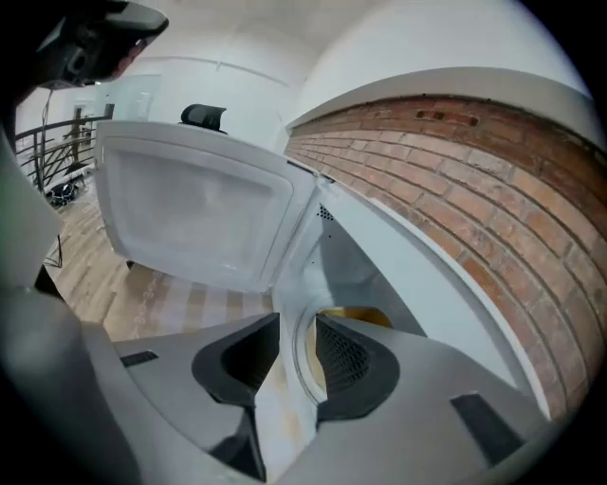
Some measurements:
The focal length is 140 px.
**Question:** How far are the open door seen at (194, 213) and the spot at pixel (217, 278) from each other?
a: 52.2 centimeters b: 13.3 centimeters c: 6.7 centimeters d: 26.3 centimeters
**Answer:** b

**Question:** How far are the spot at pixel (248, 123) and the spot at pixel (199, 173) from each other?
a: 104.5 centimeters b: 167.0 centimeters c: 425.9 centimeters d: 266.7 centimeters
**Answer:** d

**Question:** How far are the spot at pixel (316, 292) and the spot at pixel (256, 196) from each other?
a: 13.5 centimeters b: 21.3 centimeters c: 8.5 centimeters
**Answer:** b

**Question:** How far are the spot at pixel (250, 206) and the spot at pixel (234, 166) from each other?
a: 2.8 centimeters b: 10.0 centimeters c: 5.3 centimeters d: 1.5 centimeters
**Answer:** c

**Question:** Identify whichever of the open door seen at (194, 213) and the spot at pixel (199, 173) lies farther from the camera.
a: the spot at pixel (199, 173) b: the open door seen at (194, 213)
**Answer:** b

